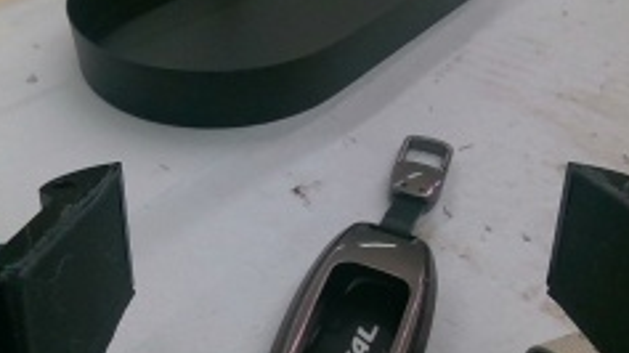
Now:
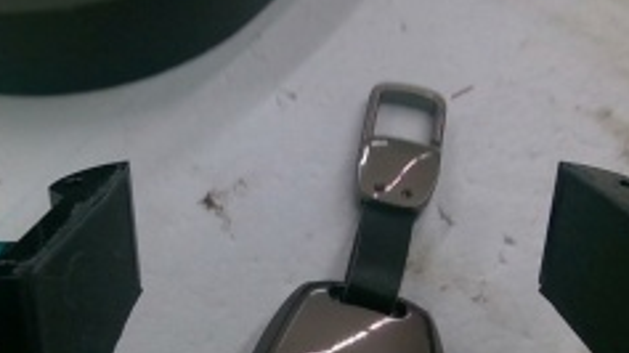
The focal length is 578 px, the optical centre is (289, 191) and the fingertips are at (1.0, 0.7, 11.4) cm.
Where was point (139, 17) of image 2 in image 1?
[265, 82]
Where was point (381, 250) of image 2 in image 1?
[402, 213]
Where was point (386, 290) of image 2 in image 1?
[403, 230]
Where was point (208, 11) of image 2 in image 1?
[305, 86]
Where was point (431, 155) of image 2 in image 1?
[439, 173]
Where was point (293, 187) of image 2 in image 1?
[350, 188]
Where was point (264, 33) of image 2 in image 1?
[338, 105]
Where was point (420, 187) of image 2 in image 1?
[430, 188]
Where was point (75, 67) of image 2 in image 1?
[220, 110]
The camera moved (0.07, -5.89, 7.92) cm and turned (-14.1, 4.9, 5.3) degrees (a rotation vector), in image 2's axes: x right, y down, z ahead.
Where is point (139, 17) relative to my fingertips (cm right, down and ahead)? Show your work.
Match in image 1: (265, 82)
Lens distortion: small
Without the rotation = (265, 82) rotated by (14.1, -4.9, -5.3) degrees = (193, -72)
Parallax in y = -72 − 17 = -89 px
Pixels from centre = -72 − 191 = -263 px
Depth = (focal length × move down − pixels from centre × move ahead) / parallax = (578 × (-5.89) − (-263) × 7.92) / (-89) = (-3404.42 − (-2082.96)) / (-89) = -1321.46 / (-89) = 14.8 cm
Right of the camera = (x − centre x) × depth / focal length = (139 − 289) × 14.8 / 578 = -3.8 cm
Down from the camera = (y − centre y) × depth / focal length = (17 − 191) × 14.8 / 578 = -4.5 cm
Offset = (right, down, depth) − fingertips = (-3.8, -4.5, 14.8) − (1.0, 0.7, 11.4) = (-4.8, -5.2, 3.4) cm
Between the fingers? no
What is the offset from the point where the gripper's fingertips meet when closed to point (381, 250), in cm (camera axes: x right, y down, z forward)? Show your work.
Match in image 1: (402, 213)
Lens distortion: small
Without the rotation = (402, 213) rotated by (14.1, -4.9, -5.3) degrees = (348, 61)
Parallax in y = 61 − 250 = -189 px
Pixels from centre = 61 − 191 = -130 px
Depth = (focal length × move down − pixels from centre × move ahead) / parallax = (578 × (-5.89) − (-130) × 7.92) / (-189) = (-3404.42 − (-1029.6)) / (-189) = -2374.82 / (-189) = 12.6 cm
Right of the camera = (x − centre x) × depth / focal length = (381 − 289) × 12.6 / 578 = 2.0 cm
Down from the camera = (y − centre y) × depth / focal length = (250 − 191) × 12.6 / 578 = 1.3 cm
Offset = (right, down, depth) − fingertips = (2.0, 1.3, 12.6) − (1.0, 0.7, 11.4) = (1.0, 0.6, 1.2) cm
Between the fingers? maybe
